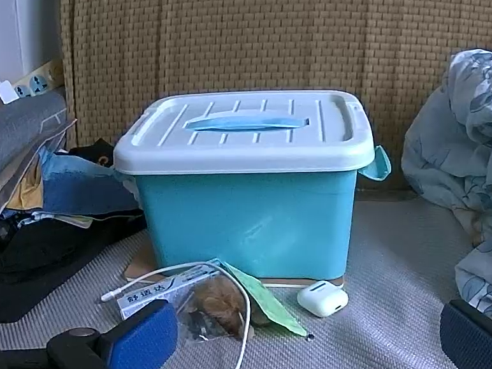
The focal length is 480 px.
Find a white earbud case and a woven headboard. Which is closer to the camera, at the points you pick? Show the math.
White earbud case: at (323, 297), depth ~ 46.6 cm
Woven headboard: at (358, 39), depth ~ 71.4 cm
Compare the depths: 46.6 < 71.4
Closer: white earbud case
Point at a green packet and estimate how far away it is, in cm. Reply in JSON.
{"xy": [269, 301], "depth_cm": 45.7}
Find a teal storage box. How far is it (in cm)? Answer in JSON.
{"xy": [246, 205], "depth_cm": 46.8}
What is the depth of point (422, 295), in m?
0.492
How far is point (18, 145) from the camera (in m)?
0.608
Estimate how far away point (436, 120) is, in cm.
62.1
